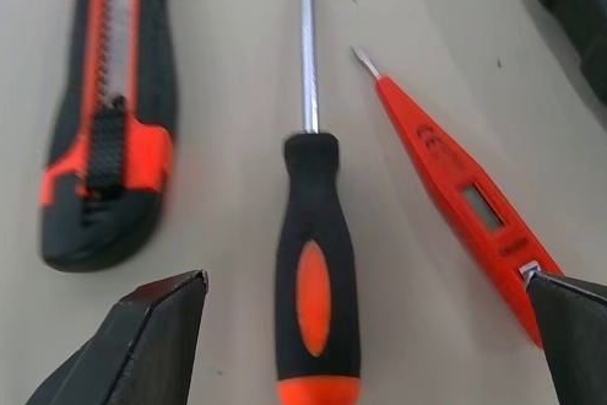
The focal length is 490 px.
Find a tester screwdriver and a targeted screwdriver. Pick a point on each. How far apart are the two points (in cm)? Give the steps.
Tester screwdriver: at (459, 193), depth: about 14.7 cm
Targeted screwdriver: at (315, 300), depth: about 12.7 cm
Gap across the image: about 5.3 cm
Depth gap = 14.7 - 12.7 = 2.0 cm
Distance = sqrt(gap across the image^2 + depth gap^2) = sqrt(5.3^2 + 2.0^2) = 5.7 cm
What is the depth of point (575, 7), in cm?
15.7
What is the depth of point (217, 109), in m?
0.174
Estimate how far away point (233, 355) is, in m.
0.145
